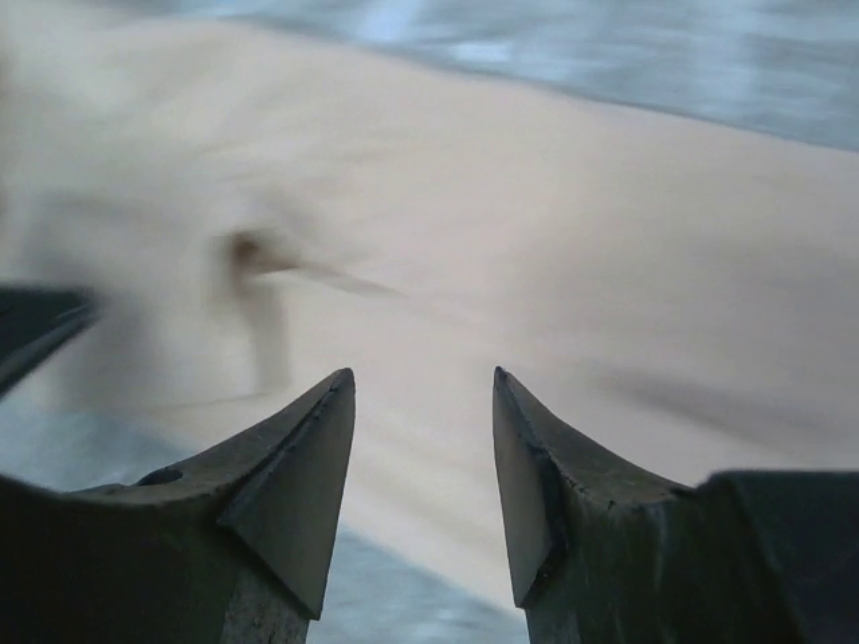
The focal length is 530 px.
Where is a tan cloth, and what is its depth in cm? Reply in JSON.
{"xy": [658, 267], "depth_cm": 20.7}
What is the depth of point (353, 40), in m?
0.237
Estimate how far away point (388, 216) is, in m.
0.241
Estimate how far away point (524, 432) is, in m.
0.098
